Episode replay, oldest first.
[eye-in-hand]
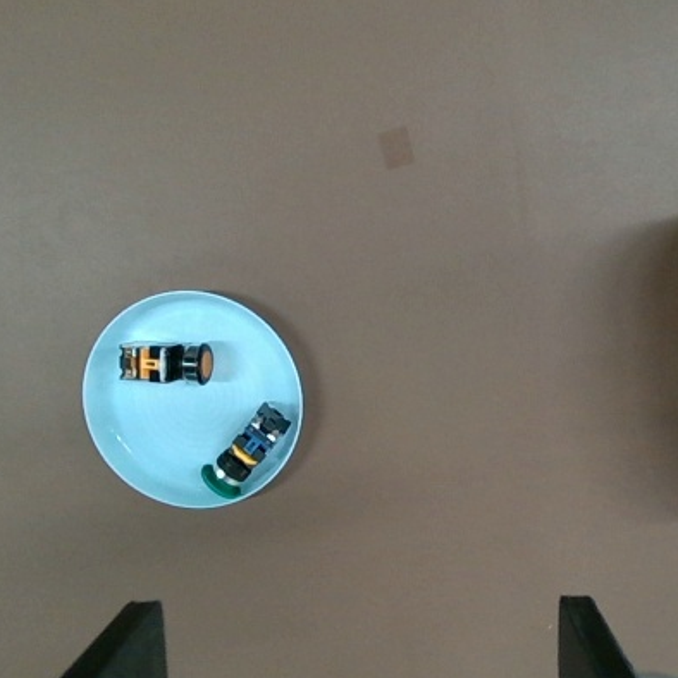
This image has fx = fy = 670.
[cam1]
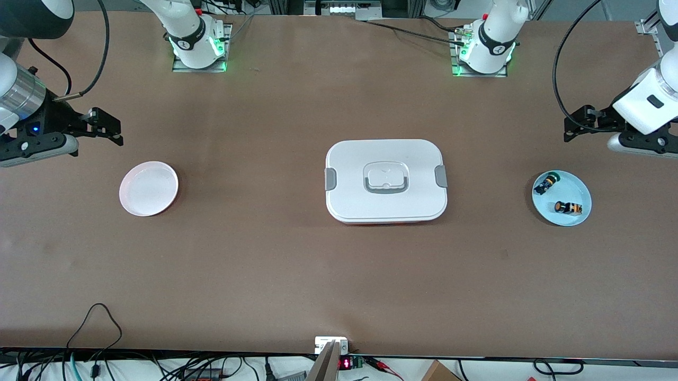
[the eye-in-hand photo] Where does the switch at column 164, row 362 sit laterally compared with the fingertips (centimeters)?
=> left 18.2
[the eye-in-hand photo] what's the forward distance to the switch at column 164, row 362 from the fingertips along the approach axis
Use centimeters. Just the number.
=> 36.2
